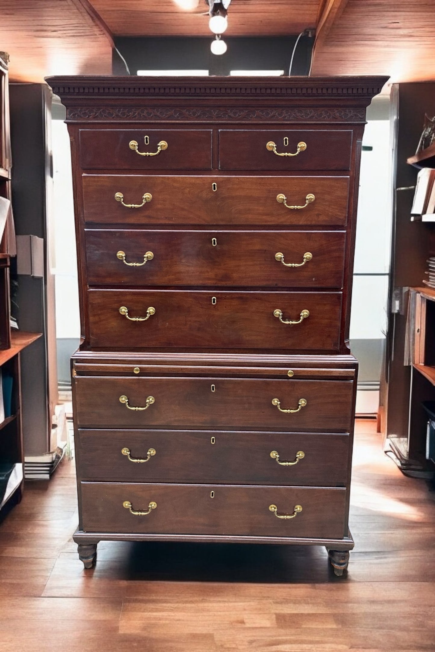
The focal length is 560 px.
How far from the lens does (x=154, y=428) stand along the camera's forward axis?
2074 mm

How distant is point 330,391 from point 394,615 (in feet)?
2.62

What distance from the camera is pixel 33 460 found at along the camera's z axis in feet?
9.55

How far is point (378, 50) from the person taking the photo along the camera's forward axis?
7.71ft

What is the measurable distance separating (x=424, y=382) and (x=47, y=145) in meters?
2.29

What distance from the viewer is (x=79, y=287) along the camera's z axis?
2090 millimetres

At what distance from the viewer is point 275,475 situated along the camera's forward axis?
2.07 m

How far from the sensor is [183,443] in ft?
6.78

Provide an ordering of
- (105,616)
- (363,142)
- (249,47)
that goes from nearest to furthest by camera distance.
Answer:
(105,616), (249,47), (363,142)

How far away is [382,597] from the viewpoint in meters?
2.02

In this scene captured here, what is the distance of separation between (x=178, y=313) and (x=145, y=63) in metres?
1.38

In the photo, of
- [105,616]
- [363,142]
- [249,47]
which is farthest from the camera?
[363,142]

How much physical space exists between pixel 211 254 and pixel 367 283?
2358mm

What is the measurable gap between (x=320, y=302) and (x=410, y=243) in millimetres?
1213

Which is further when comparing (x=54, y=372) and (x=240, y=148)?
(x=54, y=372)

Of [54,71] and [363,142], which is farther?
[363,142]

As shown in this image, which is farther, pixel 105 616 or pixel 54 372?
pixel 54 372

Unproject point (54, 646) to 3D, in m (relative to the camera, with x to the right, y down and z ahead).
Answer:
(-0.52, 1.02, 1.76)

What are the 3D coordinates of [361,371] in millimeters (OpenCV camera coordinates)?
(1065, 339, 4098)

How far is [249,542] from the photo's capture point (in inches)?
82.6

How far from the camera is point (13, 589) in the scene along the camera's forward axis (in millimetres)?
2039

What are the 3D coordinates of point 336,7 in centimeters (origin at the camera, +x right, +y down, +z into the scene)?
(40, -108, 188)

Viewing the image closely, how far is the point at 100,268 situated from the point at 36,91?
1.22 m
